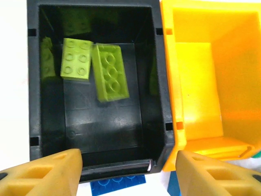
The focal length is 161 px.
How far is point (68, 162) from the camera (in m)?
0.075
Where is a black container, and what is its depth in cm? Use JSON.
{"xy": [34, 81], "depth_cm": 12.9}
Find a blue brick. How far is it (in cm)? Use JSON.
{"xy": [118, 186], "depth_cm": 18.6}
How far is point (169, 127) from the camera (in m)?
0.142
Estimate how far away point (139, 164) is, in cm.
17.0
